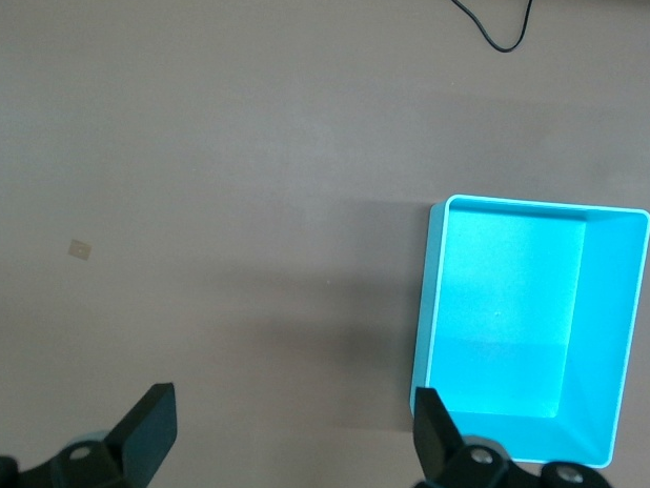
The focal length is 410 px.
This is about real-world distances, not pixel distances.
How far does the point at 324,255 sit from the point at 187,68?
1.032ft

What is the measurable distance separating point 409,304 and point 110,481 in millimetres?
517

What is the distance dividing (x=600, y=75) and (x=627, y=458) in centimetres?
55.9

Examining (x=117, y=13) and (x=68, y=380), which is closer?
(x=117, y=13)

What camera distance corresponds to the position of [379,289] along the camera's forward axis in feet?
1.900

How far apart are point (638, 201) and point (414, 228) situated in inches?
12.52

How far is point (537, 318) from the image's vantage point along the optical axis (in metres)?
0.582

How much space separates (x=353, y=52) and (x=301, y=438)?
55.5 cm

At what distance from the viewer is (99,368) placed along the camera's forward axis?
1.936 ft

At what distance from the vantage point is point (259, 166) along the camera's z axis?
1.848ft

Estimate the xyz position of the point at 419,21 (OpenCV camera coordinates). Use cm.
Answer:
(12.6, -29.9, 54.6)

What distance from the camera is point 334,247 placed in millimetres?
574

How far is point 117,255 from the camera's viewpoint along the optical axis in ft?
1.886

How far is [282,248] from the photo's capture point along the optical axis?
0.574m

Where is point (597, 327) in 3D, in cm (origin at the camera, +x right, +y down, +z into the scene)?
(35.8, 11.0, 52.8)

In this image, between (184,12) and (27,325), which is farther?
(27,325)

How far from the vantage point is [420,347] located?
552mm

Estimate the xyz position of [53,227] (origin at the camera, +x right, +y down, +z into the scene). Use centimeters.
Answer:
(-38.5, -2.3, 57.1)

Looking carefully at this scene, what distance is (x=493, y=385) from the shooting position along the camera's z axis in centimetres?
59.1

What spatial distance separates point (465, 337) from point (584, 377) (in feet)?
0.529
